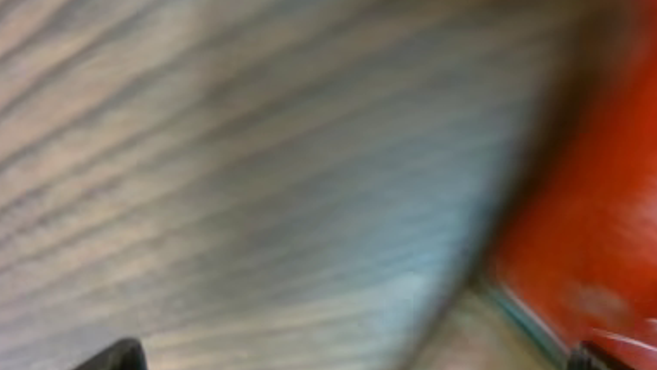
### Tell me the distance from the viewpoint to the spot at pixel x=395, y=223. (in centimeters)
Roughly 12.4 cm.

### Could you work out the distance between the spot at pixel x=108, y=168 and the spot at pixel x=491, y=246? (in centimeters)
Roughly 8.8 cm.

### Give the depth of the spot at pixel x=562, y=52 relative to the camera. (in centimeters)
Roughly 10.1 cm.

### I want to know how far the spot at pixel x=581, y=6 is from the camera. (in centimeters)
Roughly 9.6 cm.

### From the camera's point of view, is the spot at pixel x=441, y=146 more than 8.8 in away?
No.

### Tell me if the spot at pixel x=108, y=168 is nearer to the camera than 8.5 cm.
No.

